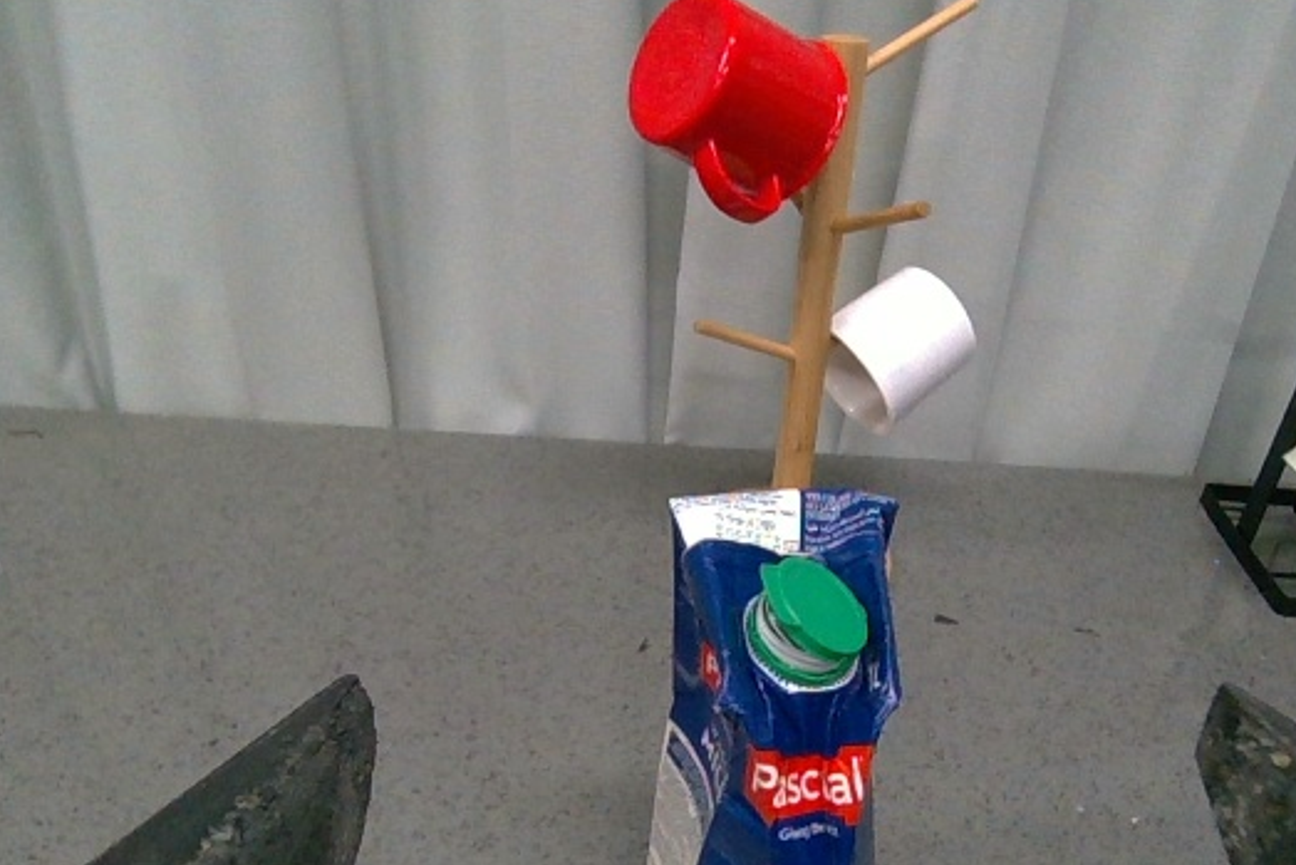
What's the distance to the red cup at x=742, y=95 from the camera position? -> Around 40.2 centimetres
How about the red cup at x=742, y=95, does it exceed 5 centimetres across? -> Yes
